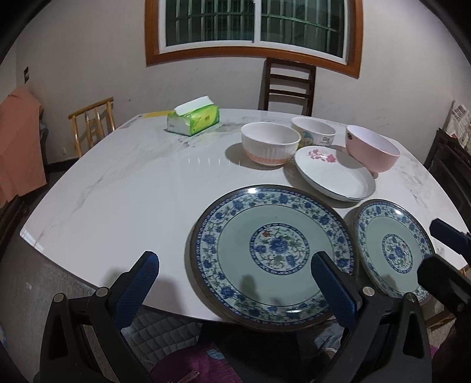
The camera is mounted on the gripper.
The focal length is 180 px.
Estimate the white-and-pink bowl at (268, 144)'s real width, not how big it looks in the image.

around 0.099 m

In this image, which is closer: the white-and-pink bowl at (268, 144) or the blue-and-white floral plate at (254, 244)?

the blue-and-white floral plate

